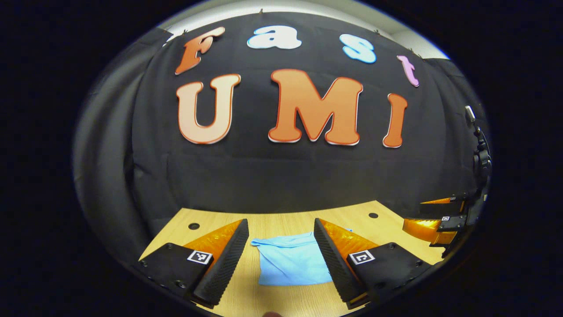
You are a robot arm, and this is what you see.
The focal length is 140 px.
Which one is closer up, the spot at pixel (367, 70) or the light blue shirt at (292, 262)? Reply in plain English.
Answer:
The light blue shirt at (292, 262).
Judge whether the spot at pixel (204, 101) lies more than 0.27 metres away from the camera. Reply YES or NO.
Answer:
YES
Give me the range from the camera to the black cloth wall at (281, 171). Measure in m. Reply in plain English.
Answer:
Estimated at 0.57 metres.
Depth reading at the wooden table at (281, 222) (m)? Reply in plain English.
Answer:
I'd say 0.60 metres.
